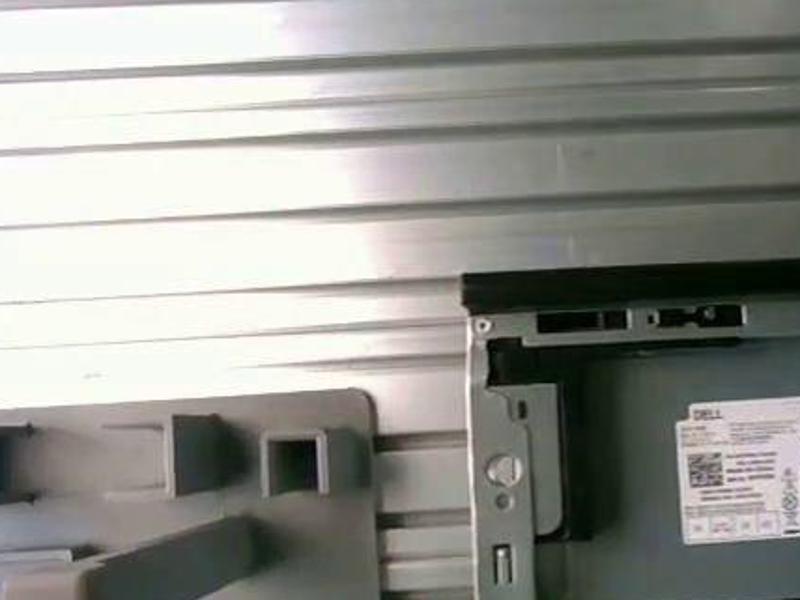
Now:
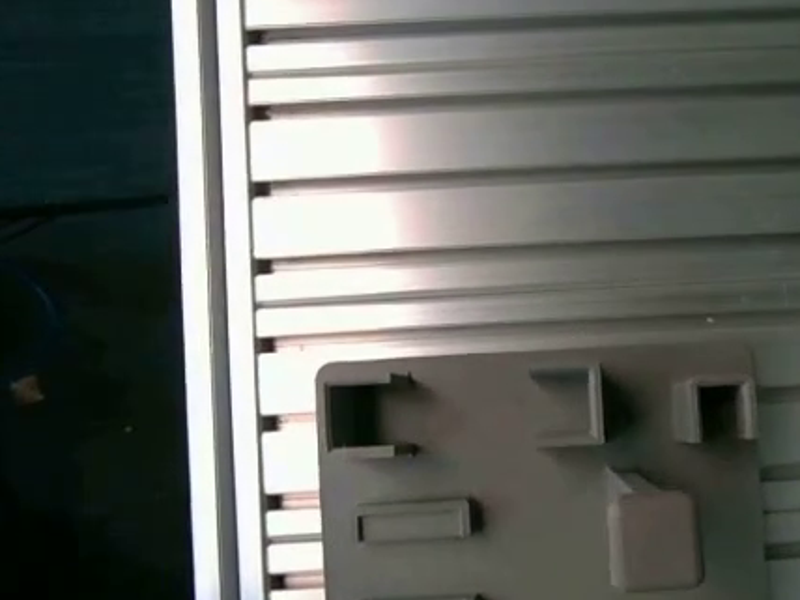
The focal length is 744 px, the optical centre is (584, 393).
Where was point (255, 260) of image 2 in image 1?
out of view
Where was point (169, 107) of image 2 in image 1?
hidden
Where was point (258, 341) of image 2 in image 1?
out of view
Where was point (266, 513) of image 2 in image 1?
out of view
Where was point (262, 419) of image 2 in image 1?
out of view
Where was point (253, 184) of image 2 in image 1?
out of view
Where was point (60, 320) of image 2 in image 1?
out of view
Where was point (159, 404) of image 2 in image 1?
hidden
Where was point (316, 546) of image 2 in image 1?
out of view
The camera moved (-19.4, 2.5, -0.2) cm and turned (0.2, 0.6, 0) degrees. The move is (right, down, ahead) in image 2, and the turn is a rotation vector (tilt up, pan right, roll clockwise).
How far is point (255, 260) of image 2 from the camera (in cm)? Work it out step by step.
In image 1: out of view, so can't triangulate
Estimated depth ≈ 37.3 cm
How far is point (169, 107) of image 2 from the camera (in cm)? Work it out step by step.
In image 1: hidden, so can't triangulate
Estimated depth ≈ 118.4 cm
